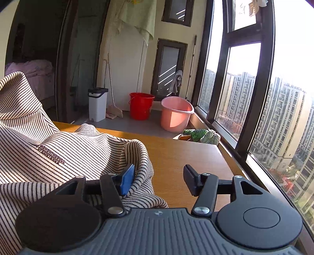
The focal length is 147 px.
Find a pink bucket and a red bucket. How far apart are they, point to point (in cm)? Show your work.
Pink bucket: pixel (175, 115), depth ≈ 161.8 cm
Red bucket: pixel (141, 105), depth ≈ 183.4 cm
Offset in the image plane ≈ 43.4 cm
Depth offset = 183.4 - 161.8 = 21.6 cm
Total distance = √(offset in the image plane² + depth offset²) = √(43.4² + 21.6²) = 48.5 cm
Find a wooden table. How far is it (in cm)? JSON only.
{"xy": [186, 156], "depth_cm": 28.5}
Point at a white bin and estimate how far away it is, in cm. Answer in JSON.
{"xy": [97, 104], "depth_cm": 156.4}
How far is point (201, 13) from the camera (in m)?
1.609
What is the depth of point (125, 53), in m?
1.792
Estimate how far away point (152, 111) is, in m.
2.148
